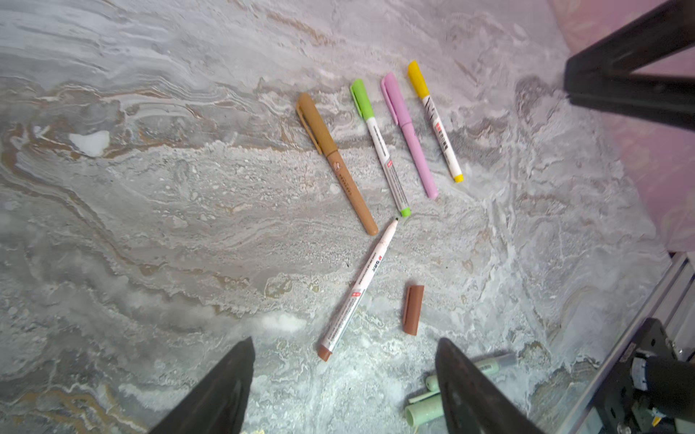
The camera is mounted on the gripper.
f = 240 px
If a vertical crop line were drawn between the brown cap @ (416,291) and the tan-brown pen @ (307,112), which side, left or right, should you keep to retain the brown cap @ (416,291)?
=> Right.
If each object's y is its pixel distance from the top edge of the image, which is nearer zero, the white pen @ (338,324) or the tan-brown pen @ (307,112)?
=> The tan-brown pen.
